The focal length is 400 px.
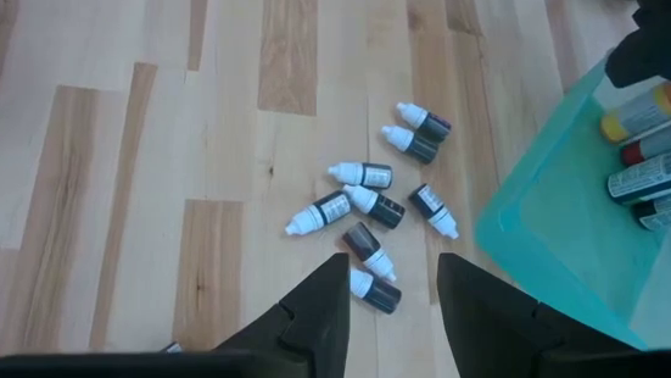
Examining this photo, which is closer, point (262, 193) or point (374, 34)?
point (262, 193)

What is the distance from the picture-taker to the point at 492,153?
353mm

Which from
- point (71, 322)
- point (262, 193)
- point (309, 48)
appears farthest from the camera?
point (309, 48)

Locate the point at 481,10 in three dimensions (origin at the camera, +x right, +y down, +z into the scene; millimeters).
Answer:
(153, -187, 408)

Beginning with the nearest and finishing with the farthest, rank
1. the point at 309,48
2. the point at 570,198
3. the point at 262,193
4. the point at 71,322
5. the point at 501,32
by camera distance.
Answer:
1. the point at 71,322
2. the point at 262,193
3. the point at 309,48
4. the point at 570,198
5. the point at 501,32

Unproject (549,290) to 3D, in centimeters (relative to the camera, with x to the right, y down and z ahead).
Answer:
(16.2, 7.7, 28.7)

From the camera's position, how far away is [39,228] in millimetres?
245

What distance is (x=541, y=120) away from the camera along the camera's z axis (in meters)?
0.381

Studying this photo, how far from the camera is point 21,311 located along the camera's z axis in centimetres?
22.9

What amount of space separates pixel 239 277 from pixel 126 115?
0.448 ft

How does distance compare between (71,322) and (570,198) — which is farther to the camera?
(570,198)

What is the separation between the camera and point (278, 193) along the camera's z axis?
290mm

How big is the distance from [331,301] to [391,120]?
27.6 centimetres

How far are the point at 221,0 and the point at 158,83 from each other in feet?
0.301

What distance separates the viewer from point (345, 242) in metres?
0.290

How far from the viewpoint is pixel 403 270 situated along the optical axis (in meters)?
0.295

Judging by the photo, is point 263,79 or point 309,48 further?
point 309,48

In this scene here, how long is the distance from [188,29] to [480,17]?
0.931ft

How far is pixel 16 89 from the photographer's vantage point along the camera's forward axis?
26.7 centimetres

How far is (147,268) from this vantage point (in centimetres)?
25.3

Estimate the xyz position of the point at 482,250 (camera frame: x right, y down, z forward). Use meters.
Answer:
(0.122, 0.051, 0.318)

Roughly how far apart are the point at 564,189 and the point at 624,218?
0.240 feet

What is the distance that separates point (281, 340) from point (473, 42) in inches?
15.69
